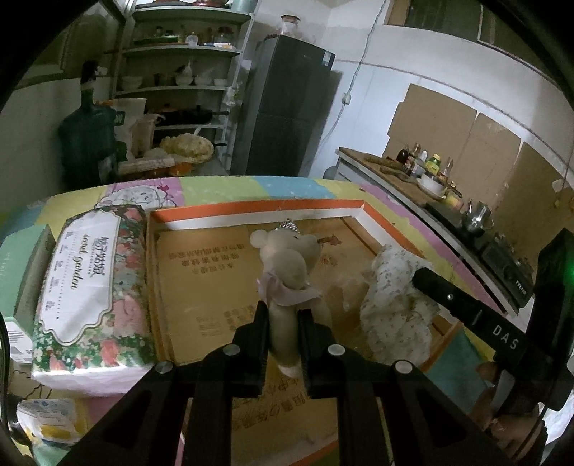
What is the depth value of pixel [166, 255]? Roughly is fine.
19 centimetres.

Tell me the distance between the camera and pixel [426, 218]. Roughly is fine.
76 centimetres.

Please report the distance between the lens and pixel [288, 79]. Roughly is fine.
138 centimetres.

Estimate depth: pixel [443, 155]. Roughly is fine.
103 centimetres.

Distance of pixel [391, 124] from the lens? Roughly is fine.
131 centimetres.

So how far away from us is pixel [300, 302] in this picture? Roughly is fine.
11 centimetres.

